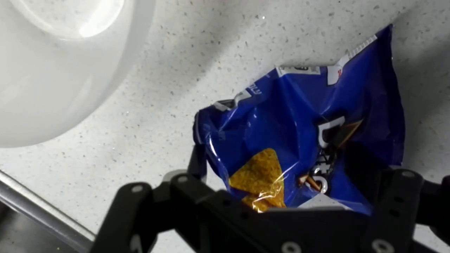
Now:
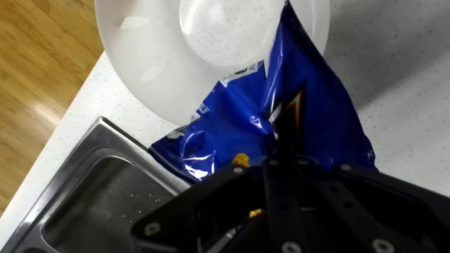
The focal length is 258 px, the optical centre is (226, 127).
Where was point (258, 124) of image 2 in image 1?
moved
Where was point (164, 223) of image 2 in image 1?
on the gripper
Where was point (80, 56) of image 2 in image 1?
hidden
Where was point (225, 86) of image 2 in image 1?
moved
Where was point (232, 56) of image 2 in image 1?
[88, 10]
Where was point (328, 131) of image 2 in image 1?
moved
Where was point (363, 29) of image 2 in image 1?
out of view
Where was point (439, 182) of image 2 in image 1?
hidden
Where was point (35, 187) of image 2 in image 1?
out of view
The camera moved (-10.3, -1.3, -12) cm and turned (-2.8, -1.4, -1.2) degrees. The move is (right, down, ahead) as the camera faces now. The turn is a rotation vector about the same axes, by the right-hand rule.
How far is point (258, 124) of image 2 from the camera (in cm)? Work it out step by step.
Match in image 1: it moved, so can't triangulate
Depth by eye: about 15.0 cm
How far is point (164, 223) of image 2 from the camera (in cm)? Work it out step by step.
Match in image 1: it moves with the camera, so can't triangulate
Depth by eye: about 8.9 cm
